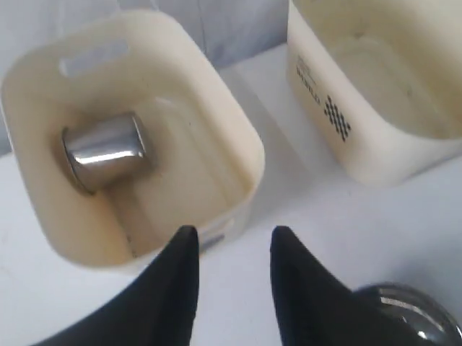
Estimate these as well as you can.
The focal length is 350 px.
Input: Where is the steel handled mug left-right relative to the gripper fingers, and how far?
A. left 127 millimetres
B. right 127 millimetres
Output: A
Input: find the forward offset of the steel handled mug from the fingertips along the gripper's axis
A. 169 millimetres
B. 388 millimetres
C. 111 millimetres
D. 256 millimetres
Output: D
